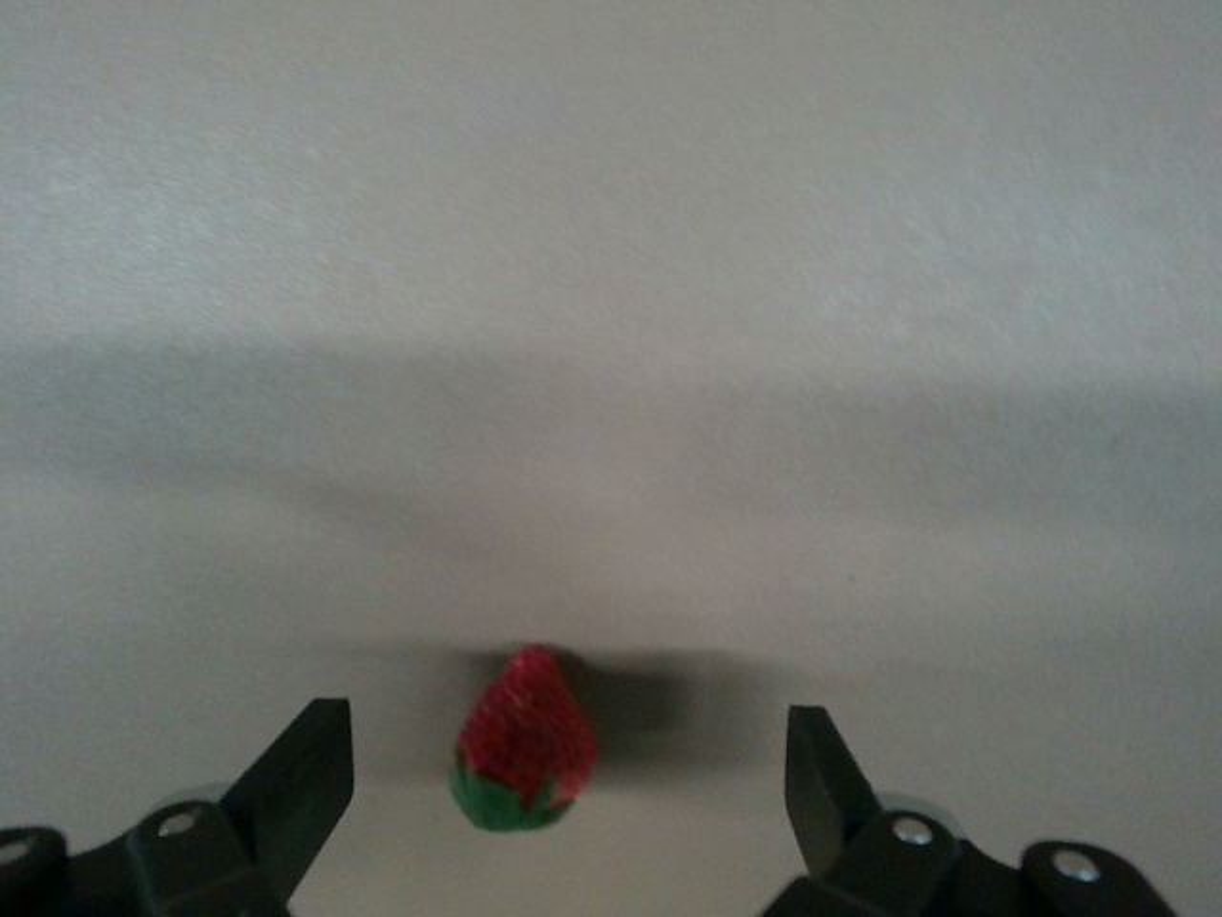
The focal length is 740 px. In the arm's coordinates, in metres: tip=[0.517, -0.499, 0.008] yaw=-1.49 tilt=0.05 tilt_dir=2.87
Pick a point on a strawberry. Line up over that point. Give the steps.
Strawberry: at (527, 749)
Where the gripper would land: (570, 746)
Error right in the picture ≈ -0.008 m
Error up in the picture ≈ 0.004 m
Picture right, in the arm's axes = (cos(yaw), sin(yaw)) = (cos(-1.49), sin(-1.49)) = (0.081, -0.997)
Picture up, in the arm's axes = (-sin(yaw), cos(yaw)) = (0.997, 0.081)
Move = error right × picture right + error up × picture up = -0.008 × (0.081, -0.997) + 0.004 × (0.997, 0.081) = (0.003, 0.008) m
Target = tip + move = (0.517, -0.499) + (0.003, 0.008) = (0.520, -0.491) m
Length of the move = √(0.003² + 0.008²) = 0.009 m
Lined up already (within 0.02 m)? 0.009 < 0.02, so yes
